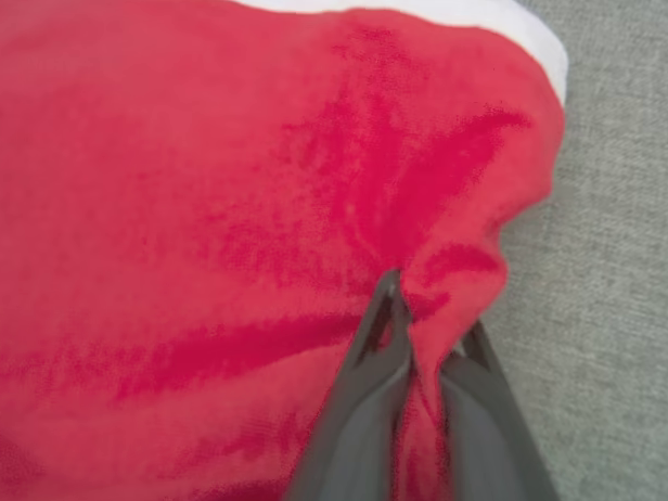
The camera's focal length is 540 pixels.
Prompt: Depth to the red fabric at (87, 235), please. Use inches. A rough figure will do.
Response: 5 inches

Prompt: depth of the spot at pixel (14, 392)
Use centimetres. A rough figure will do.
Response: 12 centimetres

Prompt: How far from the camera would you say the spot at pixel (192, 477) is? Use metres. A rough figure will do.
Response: 0.11 metres

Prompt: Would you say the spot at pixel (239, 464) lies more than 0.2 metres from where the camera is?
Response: no

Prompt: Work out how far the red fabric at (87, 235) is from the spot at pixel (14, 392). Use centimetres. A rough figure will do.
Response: 4 centimetres

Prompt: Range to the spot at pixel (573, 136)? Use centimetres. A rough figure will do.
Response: 12 centimetres

